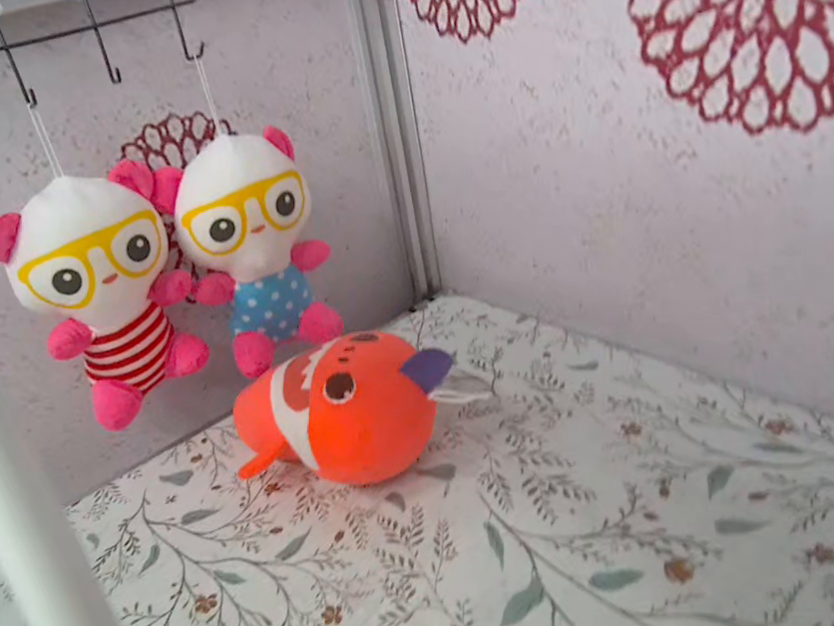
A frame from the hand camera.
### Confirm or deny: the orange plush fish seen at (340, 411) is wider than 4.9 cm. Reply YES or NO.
YES

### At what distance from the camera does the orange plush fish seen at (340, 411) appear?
about 446 mm

